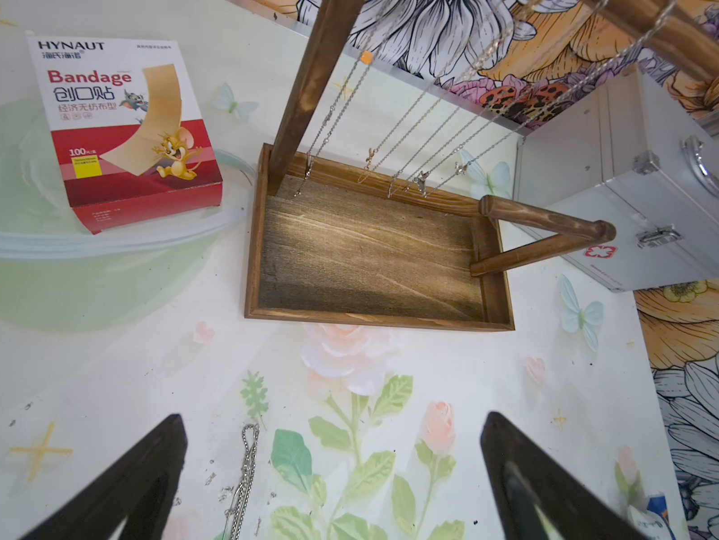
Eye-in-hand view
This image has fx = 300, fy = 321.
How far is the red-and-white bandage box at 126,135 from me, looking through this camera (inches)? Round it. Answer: 8
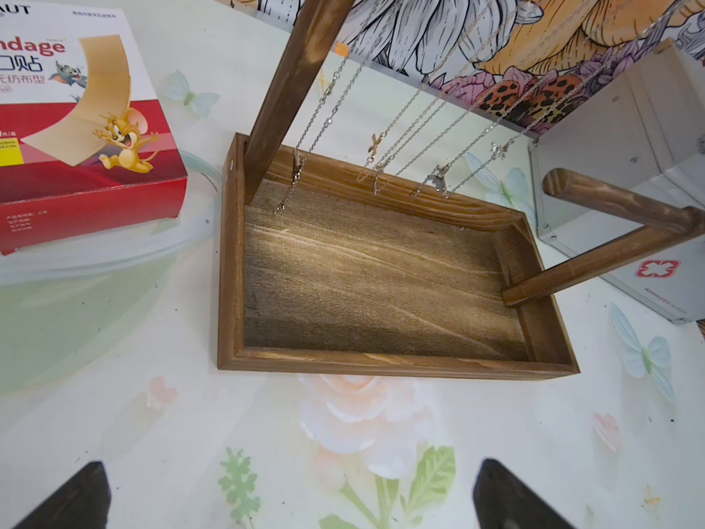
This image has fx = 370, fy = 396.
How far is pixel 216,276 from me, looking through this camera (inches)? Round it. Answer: 10
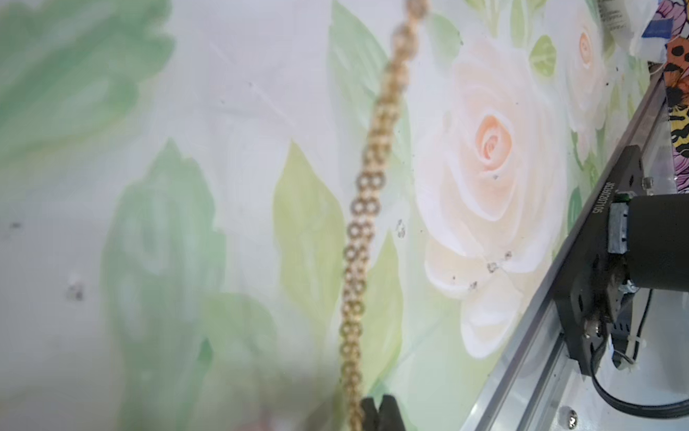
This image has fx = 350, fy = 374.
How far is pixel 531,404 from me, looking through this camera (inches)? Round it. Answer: 7
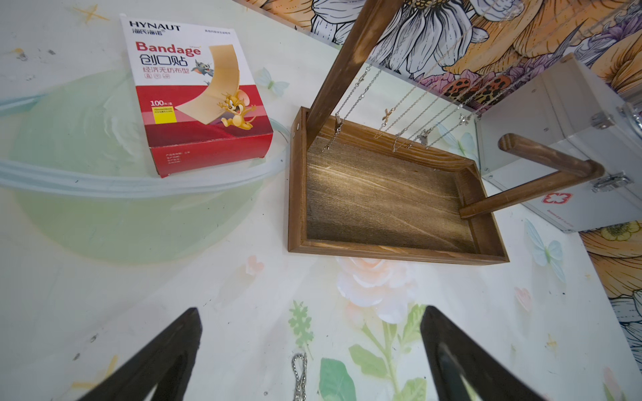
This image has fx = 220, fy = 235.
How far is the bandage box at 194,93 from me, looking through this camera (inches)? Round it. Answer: 8
